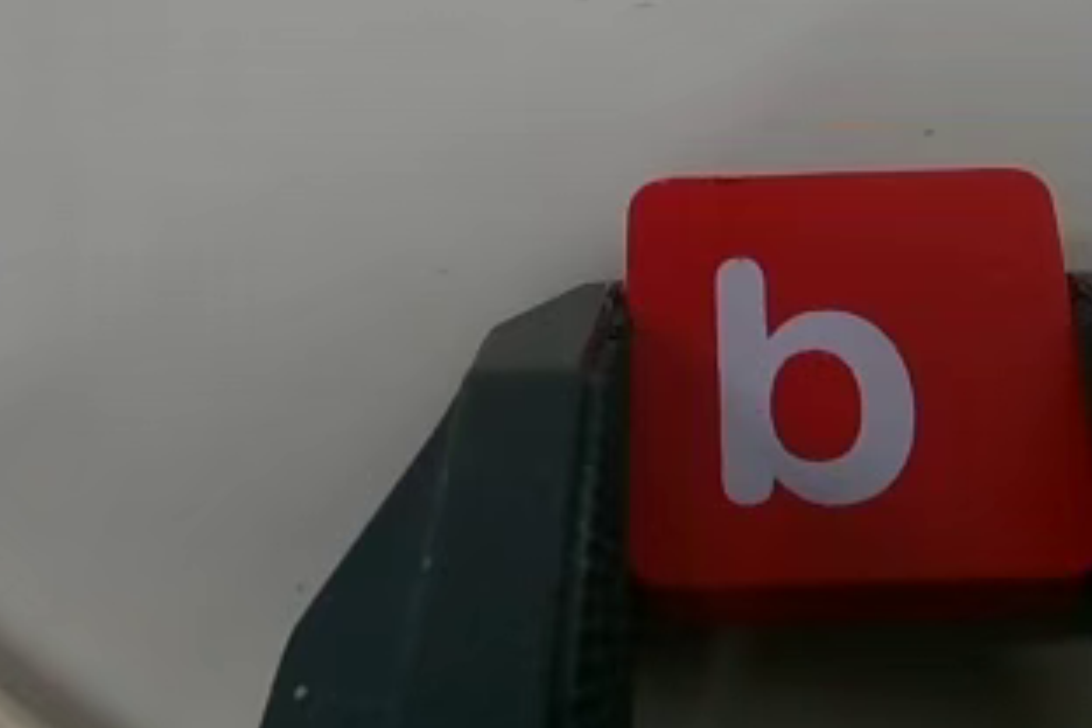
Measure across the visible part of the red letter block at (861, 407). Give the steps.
Real size ≈ 3.0 cm
Endpoints: (854, 177), (869, 614)
Apparent size = √((869 − 854)² + (614 − 177)²) = 437 px
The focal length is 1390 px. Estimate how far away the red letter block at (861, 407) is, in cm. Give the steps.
Distance from the camera = focal length × real size / apparent size = 1390 × 3.0 / 437 = 9.5 cm
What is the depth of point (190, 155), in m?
0.11
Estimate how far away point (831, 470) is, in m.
0.09
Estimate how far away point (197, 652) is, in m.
0.09
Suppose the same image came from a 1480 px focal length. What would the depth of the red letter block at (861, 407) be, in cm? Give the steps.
Distance from the camera = focal length × real size / apparent size = 1480 × 3.0 / 437 = 10.2 cm
